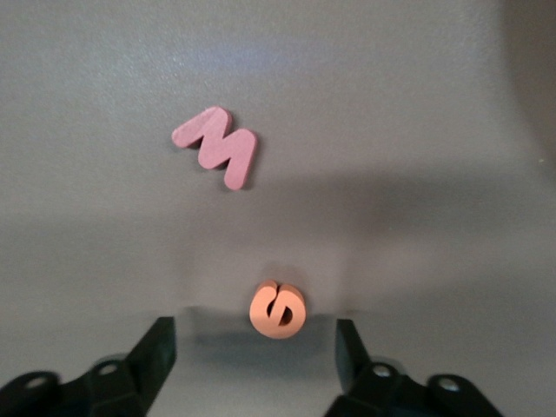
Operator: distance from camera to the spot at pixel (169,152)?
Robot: 14.8 centimeters
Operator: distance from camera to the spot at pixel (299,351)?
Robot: 16.5 centimeters
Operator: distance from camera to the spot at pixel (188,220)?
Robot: 15.4 centimeters
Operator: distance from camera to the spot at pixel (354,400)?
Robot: 9.0 centimeters
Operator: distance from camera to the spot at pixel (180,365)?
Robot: 17.1 centimeters
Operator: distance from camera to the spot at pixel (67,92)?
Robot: 14.6 centimeters
